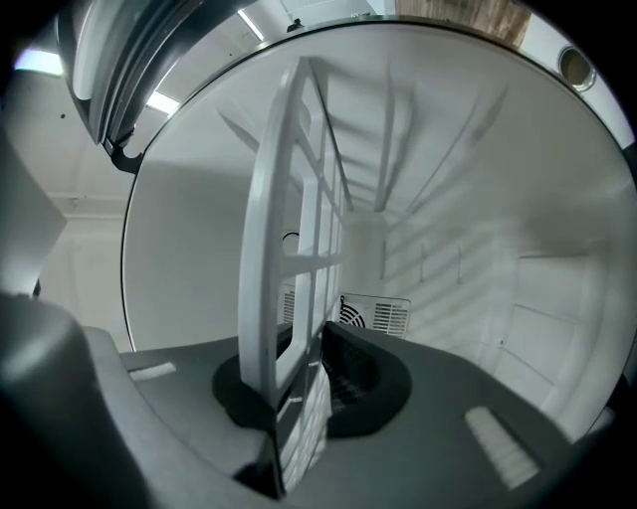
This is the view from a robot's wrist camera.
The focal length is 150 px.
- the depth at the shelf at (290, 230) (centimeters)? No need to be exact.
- 25 cm
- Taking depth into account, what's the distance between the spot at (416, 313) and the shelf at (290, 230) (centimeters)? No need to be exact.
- 24 cm
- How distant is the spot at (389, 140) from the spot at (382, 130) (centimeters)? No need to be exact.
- 1 cm
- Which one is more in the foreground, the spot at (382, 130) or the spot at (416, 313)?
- the spot at (382, 130)
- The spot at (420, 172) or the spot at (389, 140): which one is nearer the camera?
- the spot at (389, 140)
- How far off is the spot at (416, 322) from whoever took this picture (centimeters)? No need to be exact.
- 18 cm
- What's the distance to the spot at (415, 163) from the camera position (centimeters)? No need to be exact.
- 8 cm
